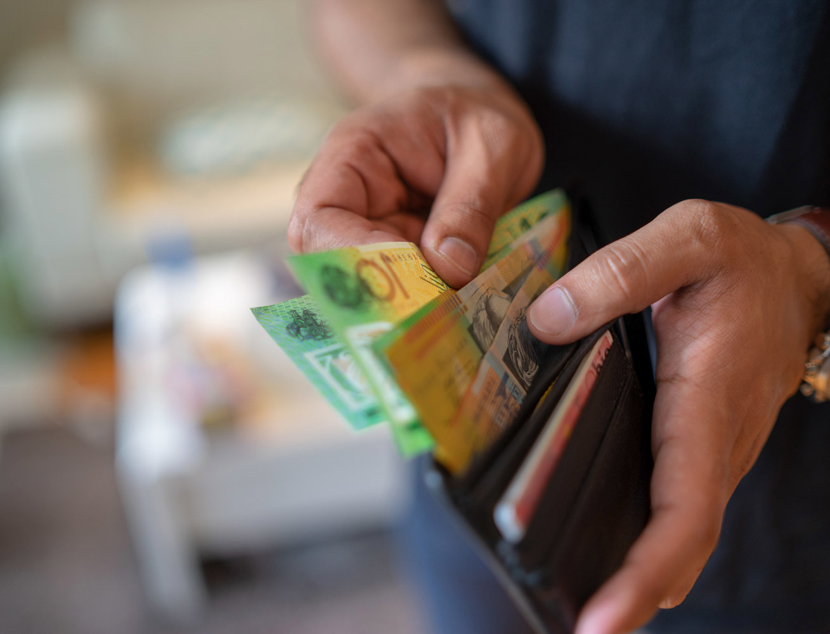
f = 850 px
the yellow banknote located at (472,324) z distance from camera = 33.8 cm
